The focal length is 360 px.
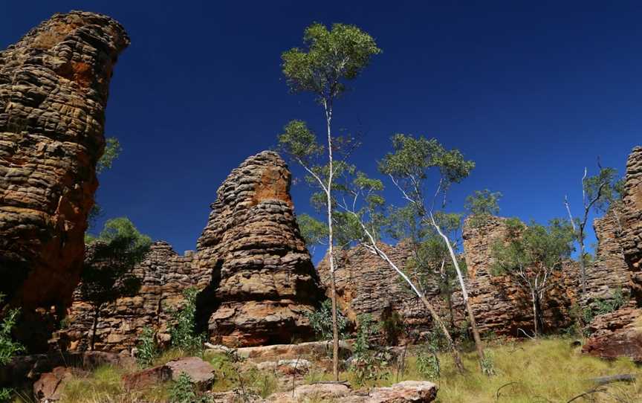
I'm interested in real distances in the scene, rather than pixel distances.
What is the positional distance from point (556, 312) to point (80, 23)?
41.4m

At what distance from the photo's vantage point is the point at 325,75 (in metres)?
20.9

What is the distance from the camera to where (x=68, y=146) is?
13.4m

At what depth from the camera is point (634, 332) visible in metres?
14.0

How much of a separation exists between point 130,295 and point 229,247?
8.57 metres

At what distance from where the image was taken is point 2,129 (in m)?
12.8

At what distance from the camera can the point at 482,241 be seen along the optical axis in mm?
38875

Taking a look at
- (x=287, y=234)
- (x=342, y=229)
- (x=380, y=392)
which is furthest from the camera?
(x=342, y=229)

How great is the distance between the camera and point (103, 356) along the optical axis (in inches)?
440

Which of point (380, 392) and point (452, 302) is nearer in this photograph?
point (380, 392)

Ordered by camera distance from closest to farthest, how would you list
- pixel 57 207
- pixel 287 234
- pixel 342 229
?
1. pixel 57 207
2. pixel 287 234
3. pixel 342 229

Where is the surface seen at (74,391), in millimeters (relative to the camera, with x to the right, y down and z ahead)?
(-5521, 4256, 8172)

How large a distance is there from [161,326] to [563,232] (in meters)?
34.4

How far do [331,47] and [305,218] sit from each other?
928 inches

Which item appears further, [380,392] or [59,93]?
[59,93]

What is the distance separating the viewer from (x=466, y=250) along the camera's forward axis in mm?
39812

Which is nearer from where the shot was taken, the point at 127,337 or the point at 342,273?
the point at 127,337

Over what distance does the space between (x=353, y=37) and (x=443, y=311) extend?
83.6 feet

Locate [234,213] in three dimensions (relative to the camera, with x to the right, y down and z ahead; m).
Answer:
(-4.53, 0.64, 19.06)

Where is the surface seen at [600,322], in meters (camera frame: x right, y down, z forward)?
(12.44, 5.38, 16.25)

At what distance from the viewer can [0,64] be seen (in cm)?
1527

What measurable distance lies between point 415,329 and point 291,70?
24.4 metres

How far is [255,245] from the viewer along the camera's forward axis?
55.3ft
